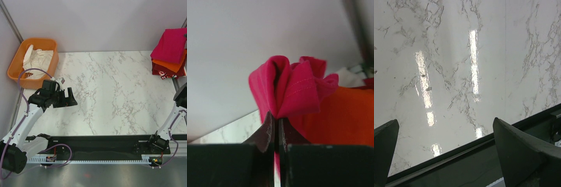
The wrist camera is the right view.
Prompt: teleop check: sideways distance from claw to the black rail seen at (479,169)? A rough figure will do.
Response: Right by 78 millimeters

Prompt: Tell me the along-axis distance from the gripper's tips to the black rail seen at (479,169). A rough figure will do.
Response: Roughly 46 millimeters

